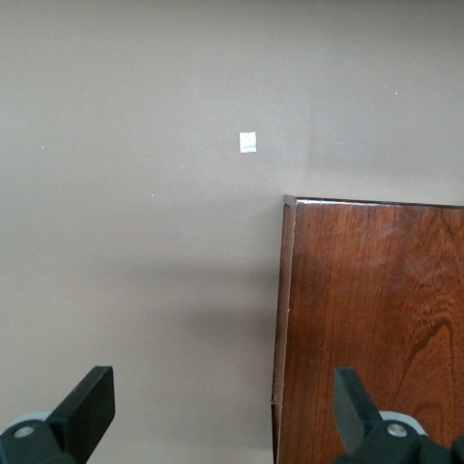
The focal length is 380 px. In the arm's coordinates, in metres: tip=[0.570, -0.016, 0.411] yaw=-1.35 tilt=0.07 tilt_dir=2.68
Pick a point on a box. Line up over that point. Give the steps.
Box: at (418, 328)
Spot straight below the gripper: (252, 238)
Error right in the picture ≈ 0.170 m
Error up in the picture ≈ -0.063 m
Picture right, in the arm's axes = (cos(yaw), sin(yaw)) = (cos(-1.35), sin(-1.35)) = (0.219, -0.976)
Picture up, in the arm's axes = (-sin(yaw), cos(yaw)) = (0.976, 0.219)
Move = error right × picture right + error up × picture up = 0.170 × (0.219, -0.976) + (-0.063) × (0.976, 0.219) = (-0.024, -0.180) m
Target = tip + move = (0.570, -0.016) + (-0.024, -0.180) = (0.546, -0.196) m
Distance to move = √((-0.024)² + (-0.180)²) = 0.182 m
Lined up before moving (within 0.02 m)? 0.182 ≥ 0.02, so no
